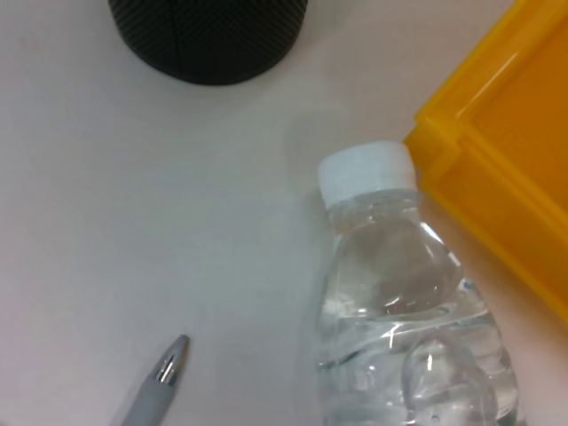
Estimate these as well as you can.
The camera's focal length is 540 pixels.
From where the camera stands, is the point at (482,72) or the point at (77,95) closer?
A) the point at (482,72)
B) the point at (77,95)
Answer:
A
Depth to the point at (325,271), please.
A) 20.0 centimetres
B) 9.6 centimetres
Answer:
A
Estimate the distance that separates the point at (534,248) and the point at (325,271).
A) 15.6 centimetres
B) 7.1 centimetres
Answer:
B
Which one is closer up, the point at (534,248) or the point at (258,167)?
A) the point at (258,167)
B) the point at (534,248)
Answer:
B
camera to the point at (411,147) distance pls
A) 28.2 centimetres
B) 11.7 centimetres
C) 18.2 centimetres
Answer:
C
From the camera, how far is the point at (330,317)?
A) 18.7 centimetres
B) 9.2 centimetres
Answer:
A
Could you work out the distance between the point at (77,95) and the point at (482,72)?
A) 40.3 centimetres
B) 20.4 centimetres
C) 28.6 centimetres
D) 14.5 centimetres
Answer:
D
